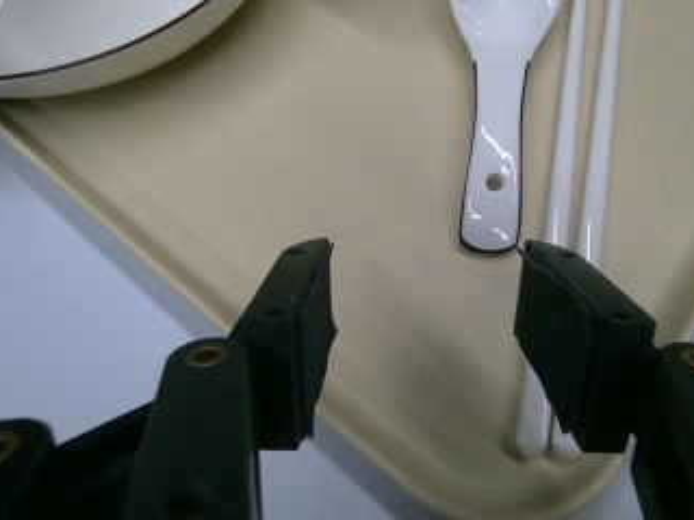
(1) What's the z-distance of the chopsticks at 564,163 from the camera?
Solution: roughly 190 mm
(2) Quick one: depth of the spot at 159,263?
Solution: roughly 198 mm
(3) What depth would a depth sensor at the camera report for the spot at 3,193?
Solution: roughly 234 mm
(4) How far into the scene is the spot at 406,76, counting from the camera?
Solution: roughly 218 mm
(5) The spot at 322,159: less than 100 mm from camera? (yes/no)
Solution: no
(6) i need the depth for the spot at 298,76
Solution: roughly 226 mm
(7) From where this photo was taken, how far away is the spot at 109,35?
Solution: roughly 231 mm
